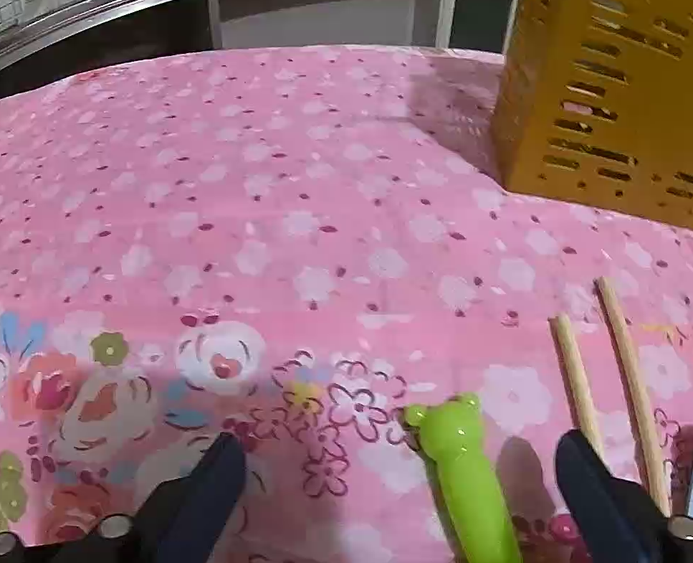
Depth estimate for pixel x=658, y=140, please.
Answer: About 168mm
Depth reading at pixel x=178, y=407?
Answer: About 130mm
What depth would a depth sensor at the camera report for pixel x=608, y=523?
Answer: About 68mm
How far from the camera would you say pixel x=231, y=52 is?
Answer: About 339mm
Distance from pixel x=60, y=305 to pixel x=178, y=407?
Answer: About 77mm
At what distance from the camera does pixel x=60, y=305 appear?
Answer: About 157mm
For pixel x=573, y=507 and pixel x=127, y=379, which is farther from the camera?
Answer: Pixel x=127, y=379
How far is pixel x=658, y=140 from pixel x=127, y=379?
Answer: About 249mm
